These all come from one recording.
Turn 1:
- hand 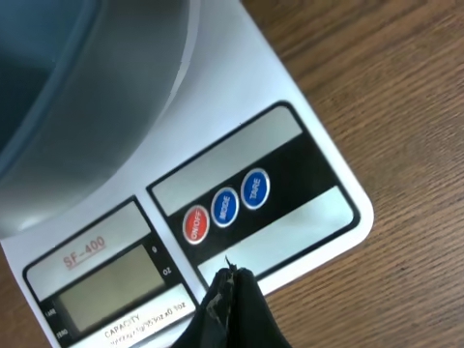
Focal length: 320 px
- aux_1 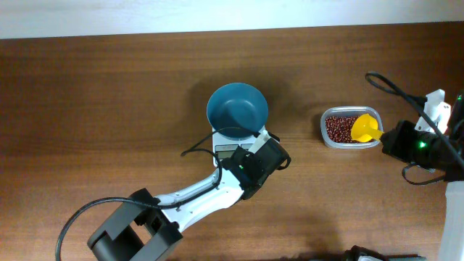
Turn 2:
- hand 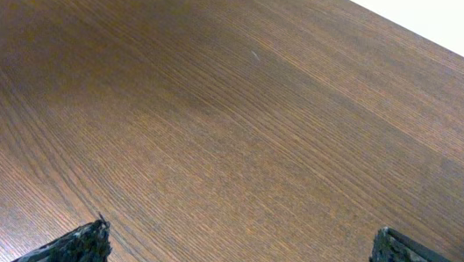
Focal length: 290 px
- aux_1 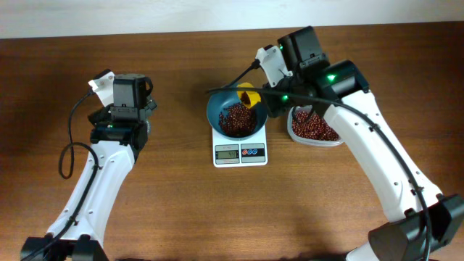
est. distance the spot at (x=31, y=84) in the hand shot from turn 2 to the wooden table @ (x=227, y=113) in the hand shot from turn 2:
23.8 cm
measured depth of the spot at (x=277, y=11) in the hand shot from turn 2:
39.7 cm
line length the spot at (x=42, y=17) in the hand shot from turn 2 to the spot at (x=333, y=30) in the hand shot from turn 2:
39.2 cm
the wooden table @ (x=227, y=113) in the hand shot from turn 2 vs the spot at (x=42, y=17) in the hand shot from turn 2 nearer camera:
the wooden table @ (x=227, y=113) in the hand shot from turn 2
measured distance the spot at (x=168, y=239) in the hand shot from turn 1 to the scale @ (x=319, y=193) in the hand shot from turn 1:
6.4 cm
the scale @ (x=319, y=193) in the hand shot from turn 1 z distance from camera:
11.9 cm
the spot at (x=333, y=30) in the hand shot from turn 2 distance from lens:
37.9 cm
